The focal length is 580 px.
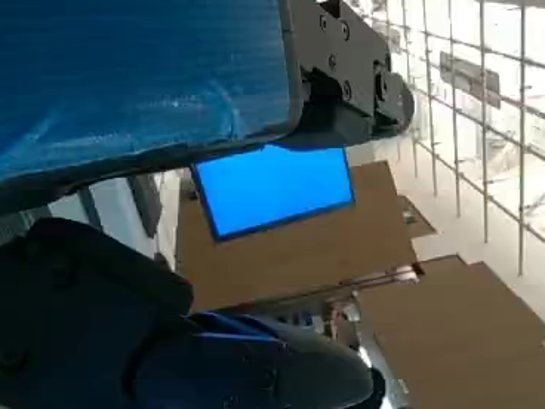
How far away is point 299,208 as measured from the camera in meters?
1.326

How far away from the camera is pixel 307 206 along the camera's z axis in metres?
1.328

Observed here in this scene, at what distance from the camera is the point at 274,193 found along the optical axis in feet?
4.295

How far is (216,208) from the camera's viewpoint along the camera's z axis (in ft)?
4.266

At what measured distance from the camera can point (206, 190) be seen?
50.68 inches
